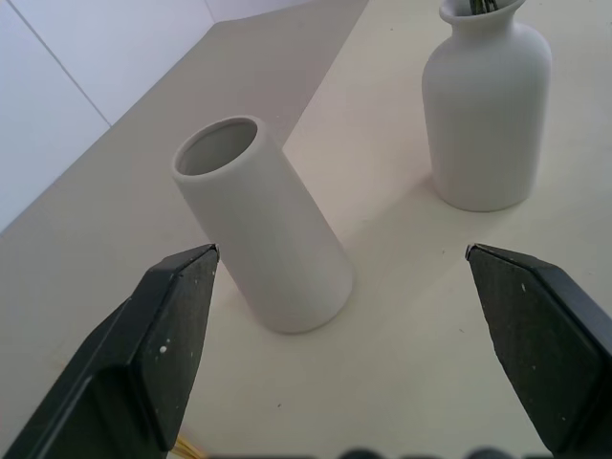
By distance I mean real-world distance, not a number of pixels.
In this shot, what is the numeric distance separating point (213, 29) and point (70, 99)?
1.312 feet

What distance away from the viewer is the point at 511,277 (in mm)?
82

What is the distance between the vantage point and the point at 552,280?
0.07 meters

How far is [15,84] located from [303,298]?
57.9cm

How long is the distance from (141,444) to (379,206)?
284 millimetres

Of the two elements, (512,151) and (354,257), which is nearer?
(512,151)

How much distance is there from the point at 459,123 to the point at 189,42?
781 mm

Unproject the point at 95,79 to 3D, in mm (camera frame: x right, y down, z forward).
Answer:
(-366, -264, 652)

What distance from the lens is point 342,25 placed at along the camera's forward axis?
62.7 centimetres

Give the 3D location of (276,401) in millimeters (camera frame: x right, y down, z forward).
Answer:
(-19, 112, 246)

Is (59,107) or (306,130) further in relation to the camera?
(59,107)

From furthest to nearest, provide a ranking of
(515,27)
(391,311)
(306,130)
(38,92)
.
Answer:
(38,92) → (306,130) → (391,311) → (515,27)

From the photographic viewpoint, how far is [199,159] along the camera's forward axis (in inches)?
8.39

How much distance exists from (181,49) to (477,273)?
2.900 feet

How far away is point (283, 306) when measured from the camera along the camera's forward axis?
0.25 meters

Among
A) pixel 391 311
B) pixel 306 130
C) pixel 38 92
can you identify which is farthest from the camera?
pixel 38 92

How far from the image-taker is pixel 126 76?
0.70 metres

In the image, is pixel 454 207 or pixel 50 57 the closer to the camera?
pixel 454 207

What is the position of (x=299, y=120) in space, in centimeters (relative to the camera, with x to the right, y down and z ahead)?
(-0.7, -13.6, 46.9)

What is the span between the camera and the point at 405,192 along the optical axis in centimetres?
32.7

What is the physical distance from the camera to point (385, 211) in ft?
1.05

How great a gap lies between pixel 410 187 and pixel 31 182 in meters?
0.57

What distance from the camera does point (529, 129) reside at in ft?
0.78
